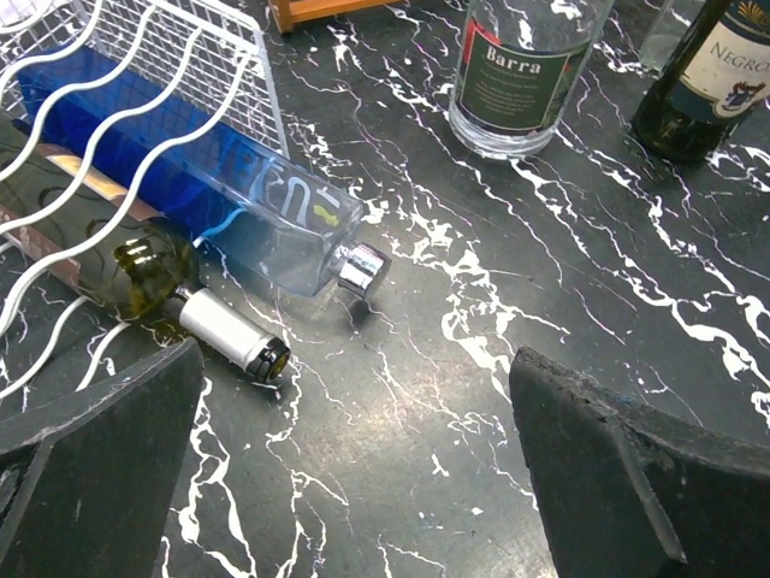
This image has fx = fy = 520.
the dark bottle at (742, 48) left/right from fingers: 25.4 centimetres to the right
forward distance from the gripper tips along the gripper's pointing direction to the blue bottle at (243, 199): 17.5 centimetres
the blue bottle at (243, 199) L/R of the jaws: left
